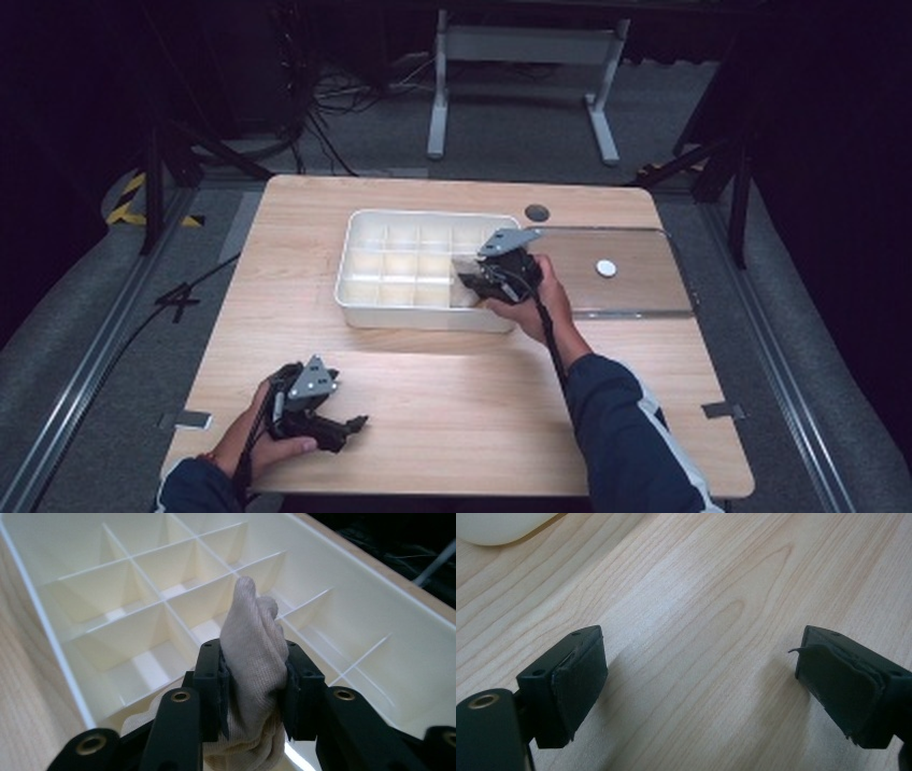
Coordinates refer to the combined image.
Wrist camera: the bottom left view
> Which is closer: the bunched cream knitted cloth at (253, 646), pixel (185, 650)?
bunched cream knitted cloth at (253, 646)
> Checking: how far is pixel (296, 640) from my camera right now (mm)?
167
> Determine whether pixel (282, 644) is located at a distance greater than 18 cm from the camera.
nope
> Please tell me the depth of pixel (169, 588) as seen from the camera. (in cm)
23.9
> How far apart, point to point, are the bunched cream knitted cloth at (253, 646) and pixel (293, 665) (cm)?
1.5
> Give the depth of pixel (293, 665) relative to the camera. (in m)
0.079
